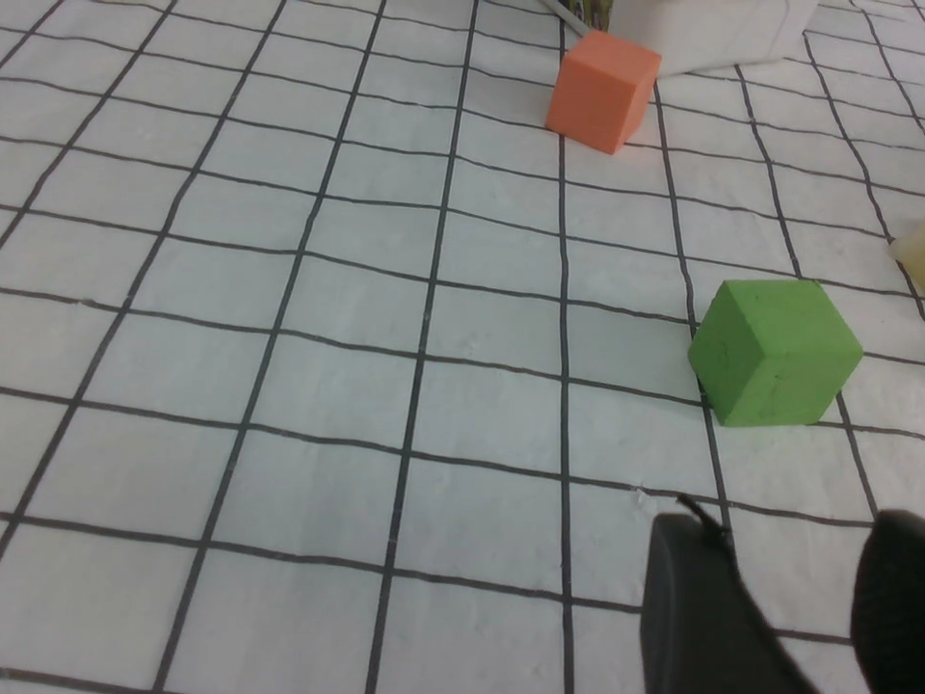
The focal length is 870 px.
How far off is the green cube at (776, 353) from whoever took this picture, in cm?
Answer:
Approximately 26.8 centimetres.
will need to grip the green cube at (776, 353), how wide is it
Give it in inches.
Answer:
Approximately 2.2 inches.
